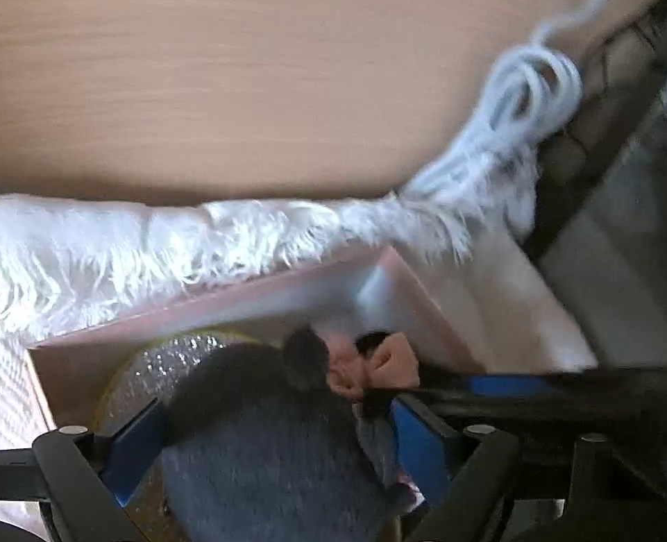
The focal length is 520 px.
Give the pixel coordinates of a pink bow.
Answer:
(370,369)

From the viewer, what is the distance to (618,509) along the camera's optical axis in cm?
6.7

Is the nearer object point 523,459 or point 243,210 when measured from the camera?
point 523,459

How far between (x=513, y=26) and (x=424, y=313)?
7.13 inches

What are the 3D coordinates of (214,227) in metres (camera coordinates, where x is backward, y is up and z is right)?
(-0.237, 0.021, -0.055)

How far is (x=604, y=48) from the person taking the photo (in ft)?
1.061

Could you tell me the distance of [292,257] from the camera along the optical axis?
247 mm

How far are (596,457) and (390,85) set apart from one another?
23.3 cm

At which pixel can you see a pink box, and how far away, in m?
(205, 307), 0.217 m

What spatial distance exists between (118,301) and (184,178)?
0.251ft

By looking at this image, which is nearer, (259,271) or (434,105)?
(259,271)

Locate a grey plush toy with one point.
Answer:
(274, 473)

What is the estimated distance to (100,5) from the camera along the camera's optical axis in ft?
0.541

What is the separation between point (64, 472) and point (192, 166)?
19.8cm

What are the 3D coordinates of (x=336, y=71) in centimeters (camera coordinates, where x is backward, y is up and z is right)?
(-24.9, 10.1, 0.3)

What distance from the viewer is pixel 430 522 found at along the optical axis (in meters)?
0.069

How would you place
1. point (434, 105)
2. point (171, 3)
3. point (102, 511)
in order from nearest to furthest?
point (102, 511) → point (171, 3) → point (434, 105)

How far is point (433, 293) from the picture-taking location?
12.62 inches

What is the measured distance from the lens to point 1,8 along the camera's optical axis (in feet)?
0.470

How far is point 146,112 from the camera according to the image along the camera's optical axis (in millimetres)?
214
